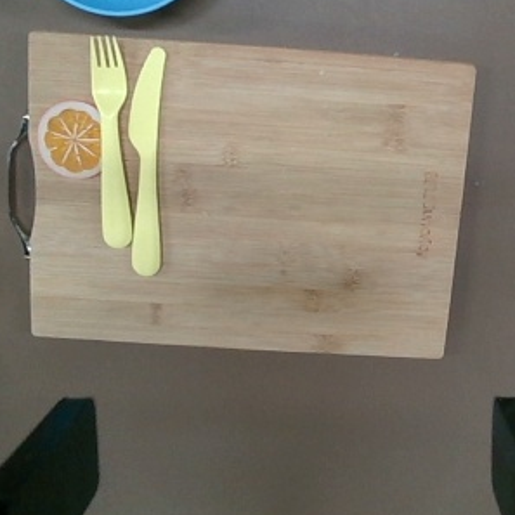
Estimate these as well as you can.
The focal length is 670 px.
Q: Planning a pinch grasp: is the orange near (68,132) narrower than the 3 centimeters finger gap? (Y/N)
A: N.
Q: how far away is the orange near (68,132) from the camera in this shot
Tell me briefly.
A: Looking through the camera, the orange near (68,132) is about 49.3 centimeters away.
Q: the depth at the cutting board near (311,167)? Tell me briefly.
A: In camera coordinates, the cutting board near (311,167) has a depth of 51.0 centimeters.
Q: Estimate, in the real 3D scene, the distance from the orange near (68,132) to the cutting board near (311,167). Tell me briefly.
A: Between the orange near (68,132) and the cutting board near (311,167), the distance is 18.1 centimeters.
